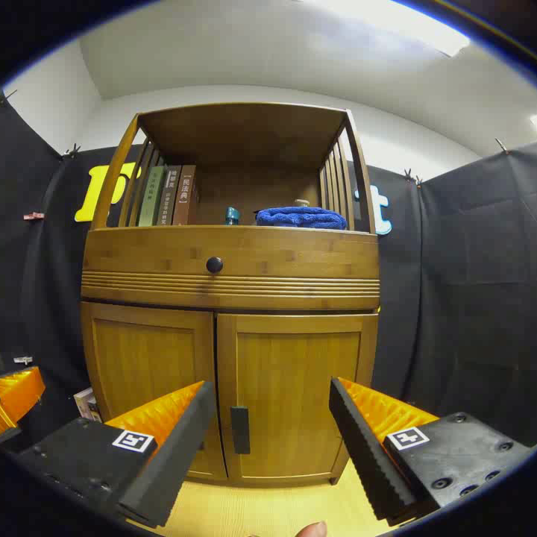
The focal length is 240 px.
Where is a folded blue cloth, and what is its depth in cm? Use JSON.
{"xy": [301, 217], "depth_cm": 45.0}
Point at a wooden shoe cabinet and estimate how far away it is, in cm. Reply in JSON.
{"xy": [230, 268], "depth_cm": 36.0}
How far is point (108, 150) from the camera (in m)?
0.902
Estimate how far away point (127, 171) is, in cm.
80.2
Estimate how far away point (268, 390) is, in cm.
34.2
